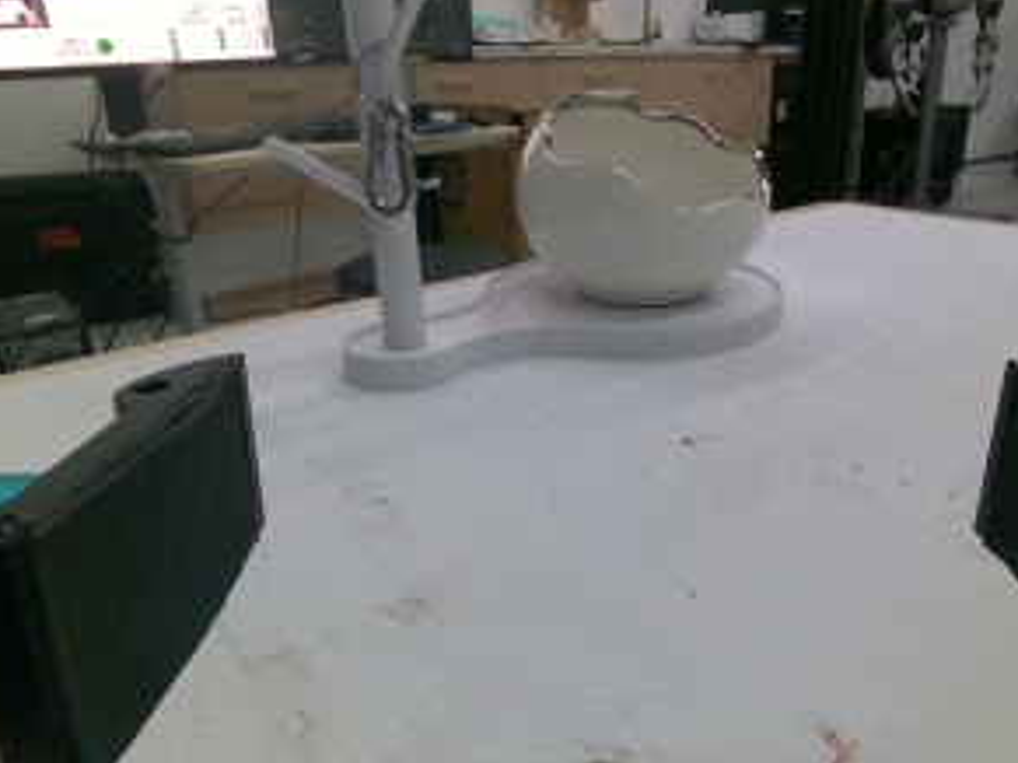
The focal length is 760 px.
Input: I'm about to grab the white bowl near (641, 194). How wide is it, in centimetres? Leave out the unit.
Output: 12.1
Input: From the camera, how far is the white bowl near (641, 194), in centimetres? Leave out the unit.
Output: 35.5
